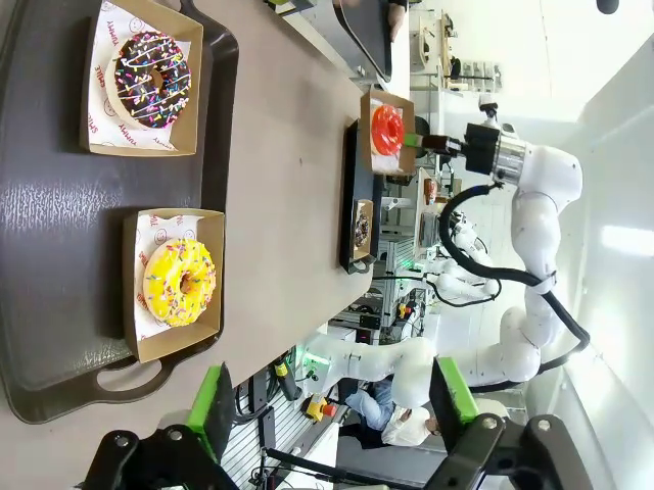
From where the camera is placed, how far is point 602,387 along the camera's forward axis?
2401 mm

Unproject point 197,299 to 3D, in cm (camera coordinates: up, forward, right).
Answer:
(-5.3, 38.0, -13.9)

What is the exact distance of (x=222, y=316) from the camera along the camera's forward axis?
0.438 meters

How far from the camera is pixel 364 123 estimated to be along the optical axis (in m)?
0.586

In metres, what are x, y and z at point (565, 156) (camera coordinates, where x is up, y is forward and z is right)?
(0.168, 0.554, 0.430)

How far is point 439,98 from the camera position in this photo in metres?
3.838

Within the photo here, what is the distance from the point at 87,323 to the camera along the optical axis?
0.285 meters

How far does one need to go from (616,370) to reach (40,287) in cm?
343.4

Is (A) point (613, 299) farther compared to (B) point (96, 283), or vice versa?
(A) point (613, 299)

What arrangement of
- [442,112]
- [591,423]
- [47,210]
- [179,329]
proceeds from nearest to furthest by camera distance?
1. [47,210]
2. [179,329]
3. [591,423]
4. [442,112]

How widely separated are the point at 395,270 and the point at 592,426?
2.325 meters

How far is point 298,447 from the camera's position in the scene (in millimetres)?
1119

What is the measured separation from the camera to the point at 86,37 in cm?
23.9

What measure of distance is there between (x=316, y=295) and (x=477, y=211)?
4011mm

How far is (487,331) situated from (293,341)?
3.873 metres

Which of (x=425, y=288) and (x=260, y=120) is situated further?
(x=425, y=288)

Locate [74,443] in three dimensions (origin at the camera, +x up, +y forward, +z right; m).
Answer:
(-0.187, 0.261, -0.243)

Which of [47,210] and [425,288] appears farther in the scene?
[425,288]

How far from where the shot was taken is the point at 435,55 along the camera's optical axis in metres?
4.171

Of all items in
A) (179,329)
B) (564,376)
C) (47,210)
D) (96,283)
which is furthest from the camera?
(564,376)

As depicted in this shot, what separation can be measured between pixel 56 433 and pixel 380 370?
3.038ft

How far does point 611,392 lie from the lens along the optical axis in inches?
88.01

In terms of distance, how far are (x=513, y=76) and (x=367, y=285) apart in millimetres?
4649
